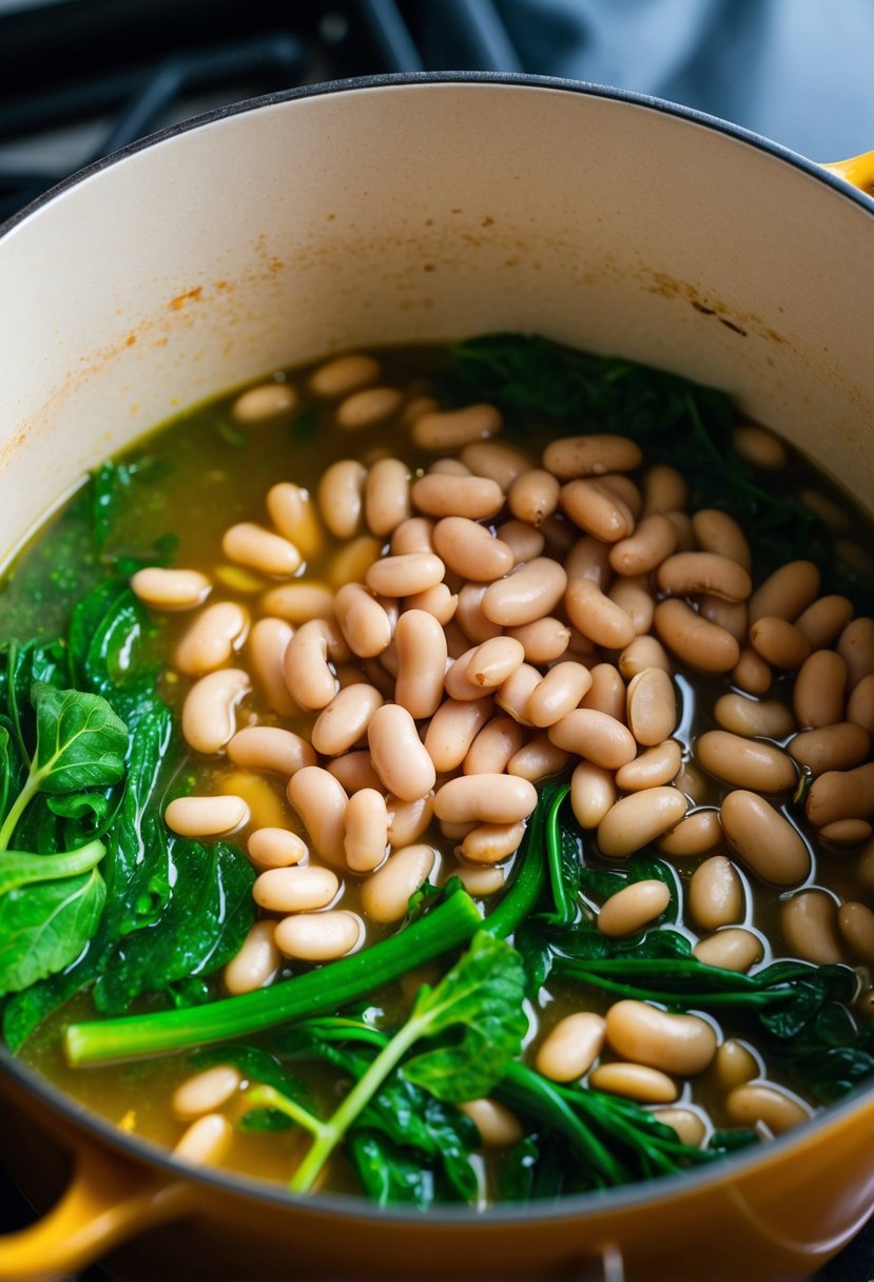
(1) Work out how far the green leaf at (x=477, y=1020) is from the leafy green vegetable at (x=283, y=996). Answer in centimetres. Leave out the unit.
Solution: 4.3
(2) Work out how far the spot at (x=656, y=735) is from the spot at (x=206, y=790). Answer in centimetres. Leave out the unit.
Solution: 10.0
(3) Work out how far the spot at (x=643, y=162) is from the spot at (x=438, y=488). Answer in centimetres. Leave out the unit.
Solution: 8.7
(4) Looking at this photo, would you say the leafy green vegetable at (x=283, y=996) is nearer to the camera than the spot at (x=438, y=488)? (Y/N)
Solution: Y
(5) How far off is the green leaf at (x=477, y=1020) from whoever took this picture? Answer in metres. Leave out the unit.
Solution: 0.408
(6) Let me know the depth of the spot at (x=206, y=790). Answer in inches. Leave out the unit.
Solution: 18.3
